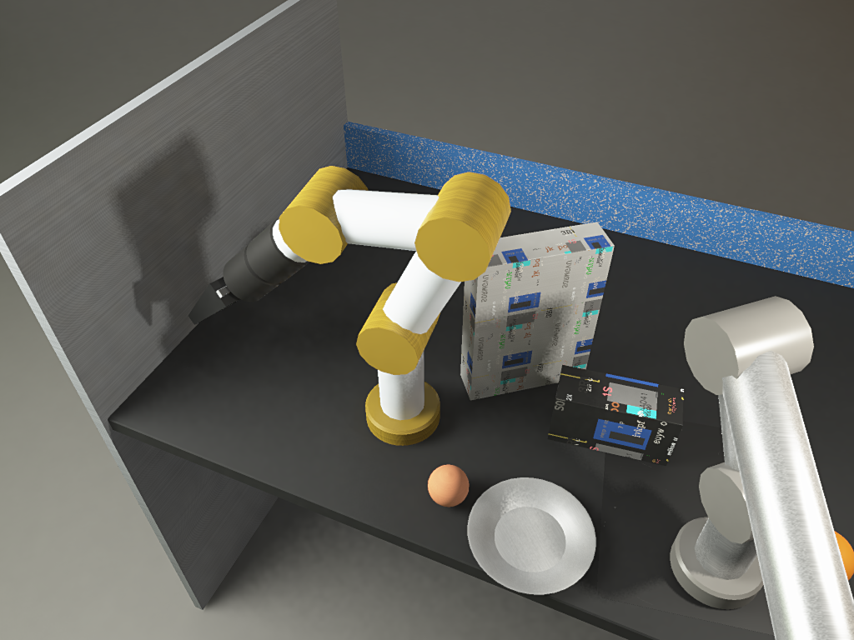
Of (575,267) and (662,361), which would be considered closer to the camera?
(575,267)

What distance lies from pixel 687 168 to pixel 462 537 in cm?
233.4

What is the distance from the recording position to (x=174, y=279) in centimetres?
114.2

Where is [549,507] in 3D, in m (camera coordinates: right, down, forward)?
(0.169, 0.258, 0.962)

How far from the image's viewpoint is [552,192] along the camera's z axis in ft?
4.667

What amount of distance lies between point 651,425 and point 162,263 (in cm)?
77.9

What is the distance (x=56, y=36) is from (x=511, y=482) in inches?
157.42

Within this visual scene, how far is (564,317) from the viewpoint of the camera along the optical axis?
1.026 m

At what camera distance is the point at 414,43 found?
3.734 meters

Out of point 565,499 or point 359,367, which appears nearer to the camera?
point 565,499

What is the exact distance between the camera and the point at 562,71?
11.436 ft

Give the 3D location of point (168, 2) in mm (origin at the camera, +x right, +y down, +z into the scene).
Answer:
(-1556, -1911, 4188)

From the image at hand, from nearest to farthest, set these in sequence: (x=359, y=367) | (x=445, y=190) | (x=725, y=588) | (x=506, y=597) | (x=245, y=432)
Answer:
(x=445, y=190) → (x=725, y=588) → (x=245, y=432) → (x=359, y=367) → (x=506, y=597)

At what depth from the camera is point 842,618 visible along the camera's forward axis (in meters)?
0.556

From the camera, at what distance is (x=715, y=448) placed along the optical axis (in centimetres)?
103.8

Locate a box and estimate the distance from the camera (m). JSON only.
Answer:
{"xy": [616, 415], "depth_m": 0.972}

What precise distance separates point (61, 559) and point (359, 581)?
2.319ft

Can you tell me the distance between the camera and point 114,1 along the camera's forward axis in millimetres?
4203
